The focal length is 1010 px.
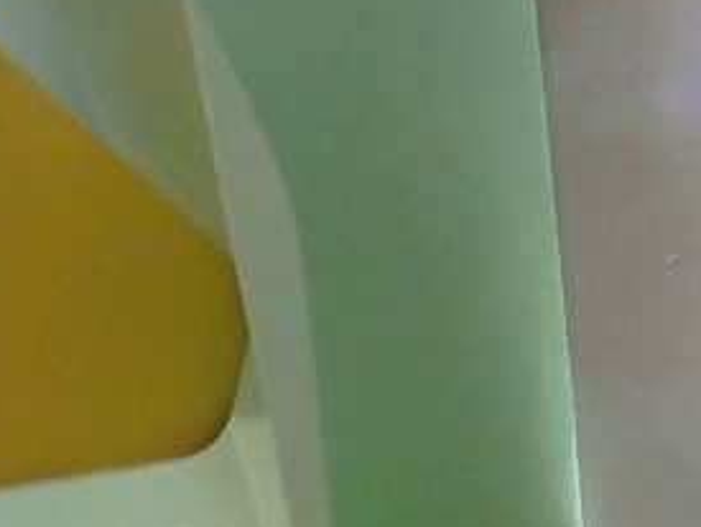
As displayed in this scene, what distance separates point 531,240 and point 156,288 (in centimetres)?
3.8

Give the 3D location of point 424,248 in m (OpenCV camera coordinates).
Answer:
(0.007, -0.001, 0.100)

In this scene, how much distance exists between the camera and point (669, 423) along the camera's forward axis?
8.3 cm

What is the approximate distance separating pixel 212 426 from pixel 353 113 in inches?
1.78

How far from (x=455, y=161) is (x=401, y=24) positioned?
1.8 centimetres

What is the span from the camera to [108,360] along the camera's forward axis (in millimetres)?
68

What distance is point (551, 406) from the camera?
0.090 metres

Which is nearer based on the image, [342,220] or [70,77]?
[342,220]

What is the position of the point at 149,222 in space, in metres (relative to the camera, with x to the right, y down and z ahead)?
(-0.014, -0.003, 0.071)

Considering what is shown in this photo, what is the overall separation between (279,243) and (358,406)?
2.2 centimetres

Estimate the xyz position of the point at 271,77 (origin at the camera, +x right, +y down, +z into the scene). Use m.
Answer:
(-0.009, -0.021, 0.119)

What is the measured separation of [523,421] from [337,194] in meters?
0.033

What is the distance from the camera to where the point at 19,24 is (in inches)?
6.27

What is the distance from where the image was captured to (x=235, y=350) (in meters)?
0.079

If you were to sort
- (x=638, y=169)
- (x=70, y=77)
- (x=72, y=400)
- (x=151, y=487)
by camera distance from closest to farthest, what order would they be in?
1. (x=72, y=400)
2. (x=638, y=169)
3. (x=151, y=487)
4. (x=70, y=77)

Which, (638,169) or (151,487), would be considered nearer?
(638,169)

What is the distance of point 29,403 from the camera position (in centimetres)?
6.3

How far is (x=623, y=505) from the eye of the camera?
0.084m

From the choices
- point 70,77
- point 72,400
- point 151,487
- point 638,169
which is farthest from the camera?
point 70,77

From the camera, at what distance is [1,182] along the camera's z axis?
62mm

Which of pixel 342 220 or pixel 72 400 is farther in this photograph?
pixel 342 220

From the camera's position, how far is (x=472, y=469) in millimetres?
92

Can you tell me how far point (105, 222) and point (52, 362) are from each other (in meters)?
0.010
